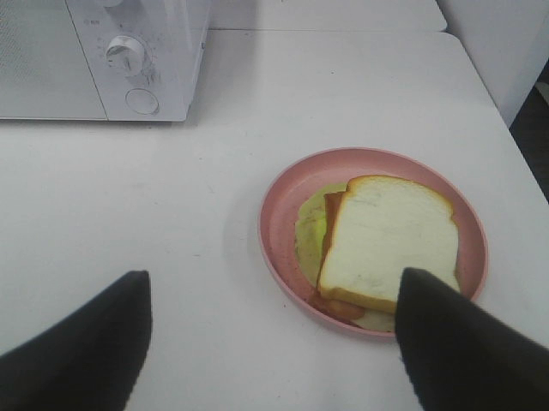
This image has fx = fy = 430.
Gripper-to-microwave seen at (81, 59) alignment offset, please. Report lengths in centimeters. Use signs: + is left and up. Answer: [19.4, 3.8]
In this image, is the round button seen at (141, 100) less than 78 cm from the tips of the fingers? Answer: yes
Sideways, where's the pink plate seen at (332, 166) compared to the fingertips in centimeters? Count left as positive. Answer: -7.0
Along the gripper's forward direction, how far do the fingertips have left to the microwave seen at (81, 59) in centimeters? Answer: 37.2
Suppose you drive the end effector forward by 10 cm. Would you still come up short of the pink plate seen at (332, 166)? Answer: yes
